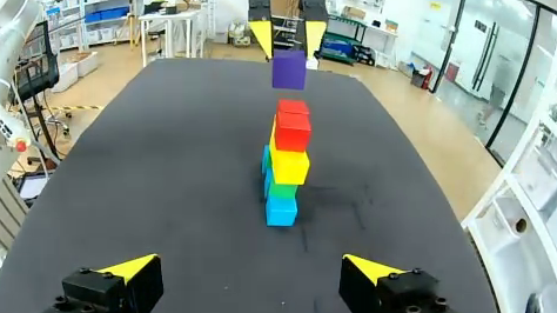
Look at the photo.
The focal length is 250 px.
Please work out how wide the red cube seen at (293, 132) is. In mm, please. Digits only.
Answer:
35
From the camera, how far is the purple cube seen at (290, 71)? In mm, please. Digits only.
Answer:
209
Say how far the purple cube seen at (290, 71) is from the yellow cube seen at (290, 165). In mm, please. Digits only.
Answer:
93
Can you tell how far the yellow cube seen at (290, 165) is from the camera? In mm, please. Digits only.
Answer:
250
